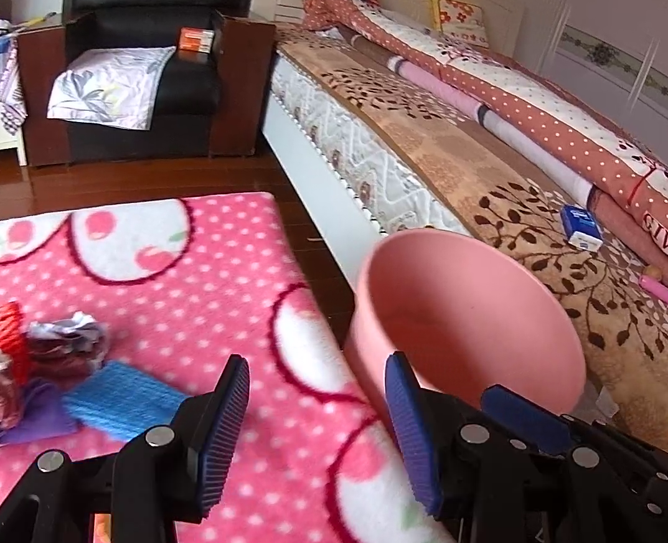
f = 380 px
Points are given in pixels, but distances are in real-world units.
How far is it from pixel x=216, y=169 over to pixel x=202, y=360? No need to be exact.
1.24 metres

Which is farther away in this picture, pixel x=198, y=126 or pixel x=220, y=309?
pixel x=198, y=126

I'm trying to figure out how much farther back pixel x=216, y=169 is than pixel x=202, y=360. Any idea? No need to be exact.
1.10 metres

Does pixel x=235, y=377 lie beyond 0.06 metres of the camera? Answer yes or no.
yes

